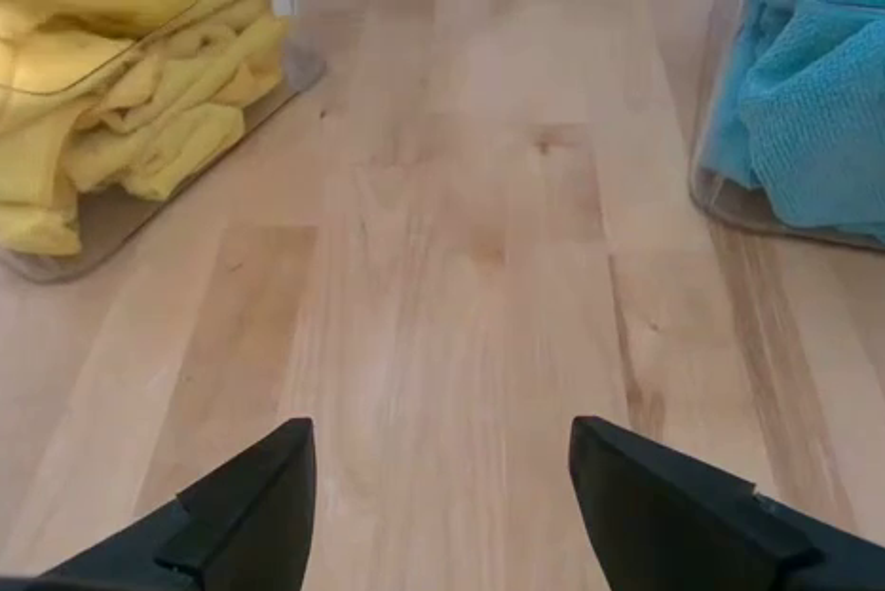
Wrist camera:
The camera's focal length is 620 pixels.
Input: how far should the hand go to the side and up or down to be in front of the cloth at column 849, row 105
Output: right: 155 mm, then up: 63 mm
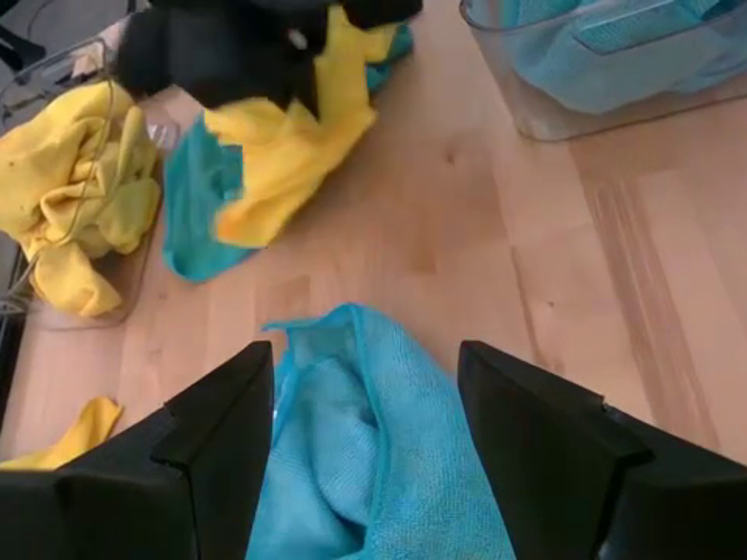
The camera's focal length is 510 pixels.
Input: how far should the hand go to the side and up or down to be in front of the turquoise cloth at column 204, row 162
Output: left: 116 mm, then up: 4 mm
